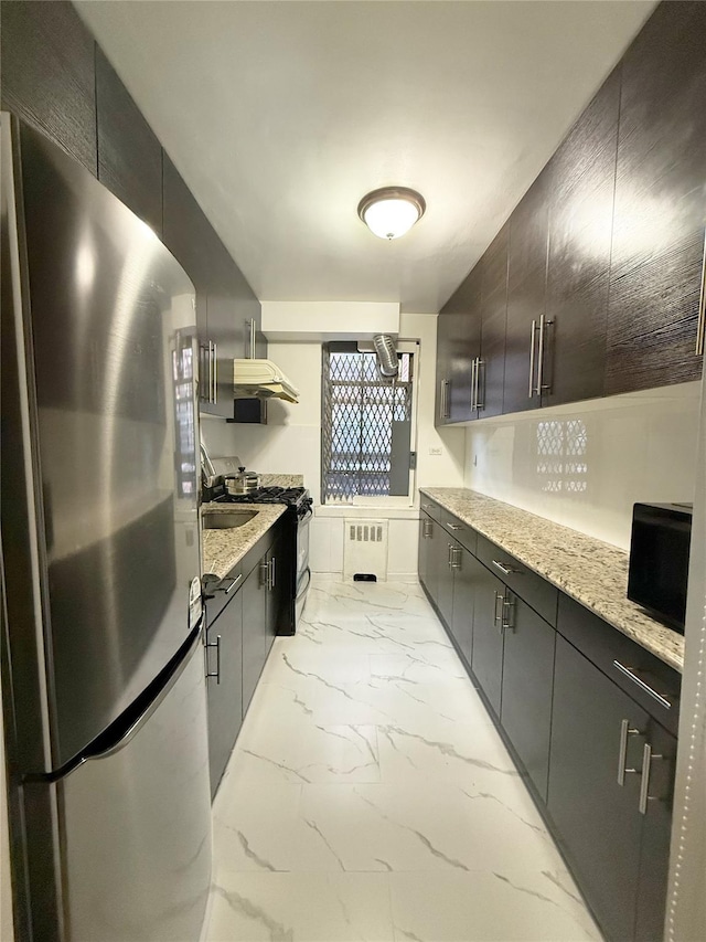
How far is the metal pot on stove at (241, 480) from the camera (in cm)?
284.4
